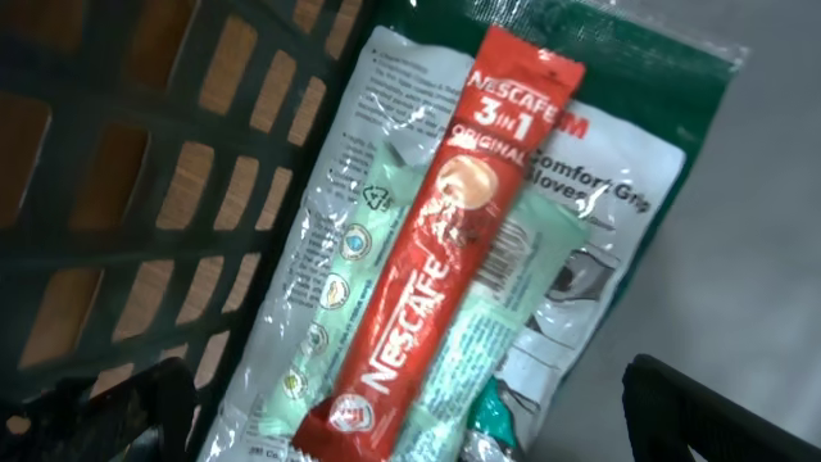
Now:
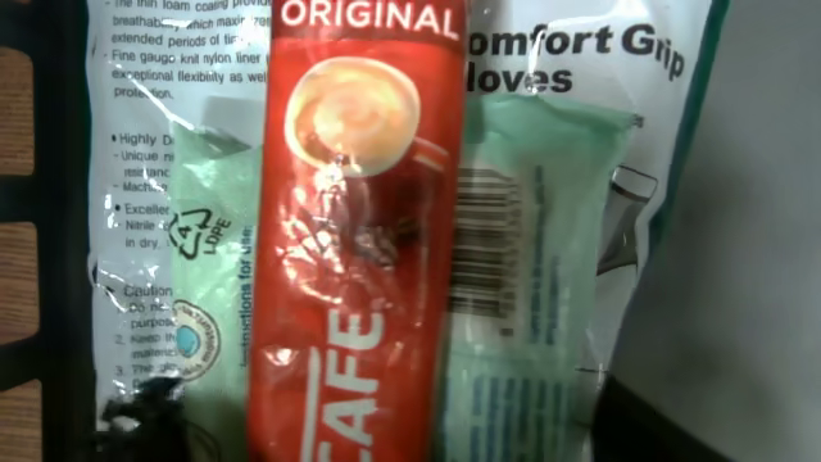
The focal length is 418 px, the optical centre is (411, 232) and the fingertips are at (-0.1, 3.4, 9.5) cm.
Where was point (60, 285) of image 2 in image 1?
[288, 207]
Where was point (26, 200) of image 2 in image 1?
[295, 158]
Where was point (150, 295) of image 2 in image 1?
[327, 222]
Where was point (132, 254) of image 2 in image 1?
[329, 197]
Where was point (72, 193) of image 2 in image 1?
[312, 156]
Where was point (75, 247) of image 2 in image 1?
[301, 184]
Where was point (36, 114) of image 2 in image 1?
[316, 115]
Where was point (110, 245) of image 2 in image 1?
[319, 188]
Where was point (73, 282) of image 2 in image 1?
[294, 203]
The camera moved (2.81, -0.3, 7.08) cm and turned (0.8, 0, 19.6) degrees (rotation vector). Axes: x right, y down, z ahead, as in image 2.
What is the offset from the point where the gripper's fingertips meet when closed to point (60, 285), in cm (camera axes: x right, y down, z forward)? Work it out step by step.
Match in image 1: (288, 207)
Lens distortion: small
Without the rotation = (288, 207) rotated by (-0.8, 0, -19.6) degrees = (288, 255)
Parallax in x = 288 - 60 = 228 px
Pixels from centre = 288 - 411 = -123 px
Depth = (focal length * move right - pixels from centre * move ahead) / parallax = (418 * 2.81 - (-123) * 7.08) / 228 = (1174.58 - (-870.84)) / 228 = 2045.42 / 228 = 9.0 cm
Right of the camera = (x - centre x) * depth / focal length = (60 - 411) * 9.0 / 418 = -7.6 cm
Down from the camera = (y - centre y) * depth / focal length = (285 - 232) * 9.0 / 418 = 1.1 cm
From the fingertips = (right, down, depth) - fingertips = (-7.6, 1.1, 9.0) - (-0.1, 3.4, 9.5) = (-7.5, -2.3, -0.5) cm
Between the fingers? no
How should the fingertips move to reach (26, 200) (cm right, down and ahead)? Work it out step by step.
Match in image 1: (295, 158)
Lens distortion: small
Without the rotation = (295, 158) rotated by (-0.8, 0, -19.6) degrees = (278, 207)
Parallax in x = 278 - 26 = 252 px
Pixels from centre = 278 - 411 = -133 px
Depth = (focal length * move right - pixels from centre * move ahead) / parallax = (418 * 2.81 - (-133) * 7.08) / 252 = (1174.58 - (-941.64)) / 252 = 2116.22 / 252 = 8.4 cm
Right of the camera = (x - centre x) * depth / focal length = (26 - 411) * 8.4 / 418 = -7.7 cm
Down from the camera = (y - centre y) * depth / focal length = (200 - 232) * 8.4 / 418 = -0.6 cm
From the fingertips = (right, down, depth) - fingertips = (-7.7, -0.6, 8.4) - (-0.1, 3.4, 9.5) = (-7.6, -4.0, -1.1) cm
Between the fingers? no
